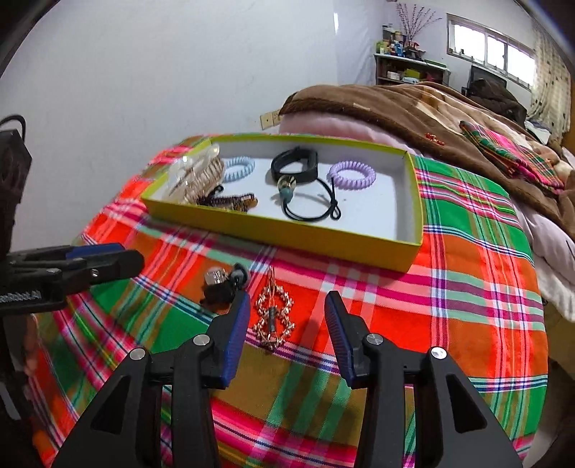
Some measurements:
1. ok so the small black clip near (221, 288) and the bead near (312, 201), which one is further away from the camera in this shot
The bead is farther.
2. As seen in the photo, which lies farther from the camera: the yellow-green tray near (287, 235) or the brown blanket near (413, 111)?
That would be the brown blanket.
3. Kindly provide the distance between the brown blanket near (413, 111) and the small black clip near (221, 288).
roughly 615 millimeters
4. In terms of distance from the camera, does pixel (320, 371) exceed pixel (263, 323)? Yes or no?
No
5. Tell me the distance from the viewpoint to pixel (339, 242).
Roughly 149 millimeters from the viewpoint.
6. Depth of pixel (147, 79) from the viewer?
I'd say 567 millimeters.
